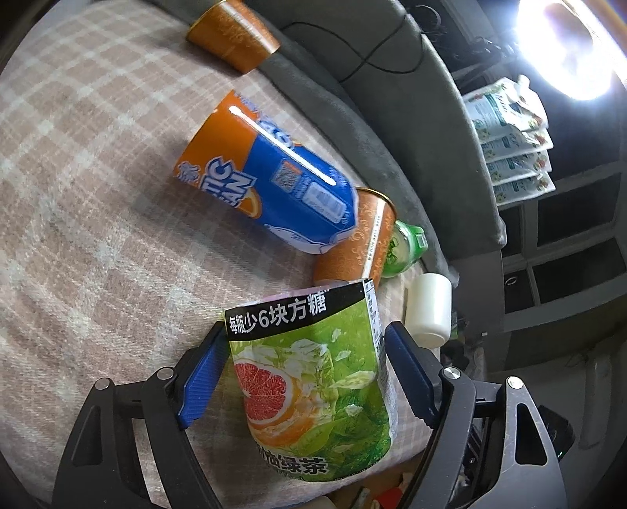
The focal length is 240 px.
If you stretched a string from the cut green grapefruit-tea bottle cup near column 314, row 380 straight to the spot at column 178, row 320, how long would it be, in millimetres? 81 mm
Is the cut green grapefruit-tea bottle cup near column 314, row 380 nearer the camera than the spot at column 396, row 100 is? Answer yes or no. Yes
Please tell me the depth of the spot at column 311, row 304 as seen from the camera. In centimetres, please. 8.5 cm
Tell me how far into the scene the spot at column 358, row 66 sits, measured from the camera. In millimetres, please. 229 mm
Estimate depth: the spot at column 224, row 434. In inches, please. 4.4 in
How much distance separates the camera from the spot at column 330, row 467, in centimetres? 7.6 cm
